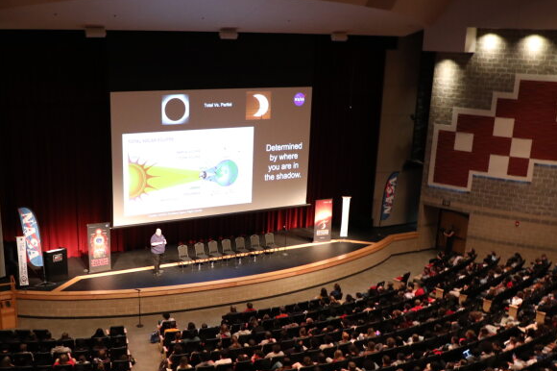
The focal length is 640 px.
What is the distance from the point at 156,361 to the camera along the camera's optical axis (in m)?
12.9

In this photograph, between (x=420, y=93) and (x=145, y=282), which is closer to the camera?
(x=145, y=282)

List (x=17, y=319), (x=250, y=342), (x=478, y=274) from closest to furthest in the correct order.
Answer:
(x=250, y=342) < (x=17, y=319) < (x=478, y=274)

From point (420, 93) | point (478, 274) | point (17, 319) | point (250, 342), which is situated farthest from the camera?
point (420, 93)

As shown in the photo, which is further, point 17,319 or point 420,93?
point 420,93

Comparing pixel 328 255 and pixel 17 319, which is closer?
pixel 17 319

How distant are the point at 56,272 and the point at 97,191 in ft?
9.47

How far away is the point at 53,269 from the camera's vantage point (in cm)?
1559

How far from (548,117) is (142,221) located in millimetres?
11838

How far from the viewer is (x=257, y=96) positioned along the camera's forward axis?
19030mm

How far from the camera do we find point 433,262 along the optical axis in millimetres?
18642

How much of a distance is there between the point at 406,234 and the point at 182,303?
8.74m

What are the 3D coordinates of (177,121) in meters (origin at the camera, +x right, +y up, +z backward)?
(-2.81, 1.75, -17.62)

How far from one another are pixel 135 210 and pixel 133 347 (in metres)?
4.81

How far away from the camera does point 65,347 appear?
38.8ft

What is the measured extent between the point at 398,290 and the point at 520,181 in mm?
5697

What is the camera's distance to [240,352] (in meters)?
11.9

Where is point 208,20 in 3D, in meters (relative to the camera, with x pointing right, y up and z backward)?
(-1.79, 4.13, -16.41)

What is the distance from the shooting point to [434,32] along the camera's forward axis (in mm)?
20052

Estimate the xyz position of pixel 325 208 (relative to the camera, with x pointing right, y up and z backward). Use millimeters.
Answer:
(1384, -708, -19753)

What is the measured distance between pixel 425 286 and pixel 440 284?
1.53 feet

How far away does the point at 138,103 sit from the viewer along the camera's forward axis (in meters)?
16.9

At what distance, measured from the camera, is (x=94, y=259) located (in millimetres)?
16183
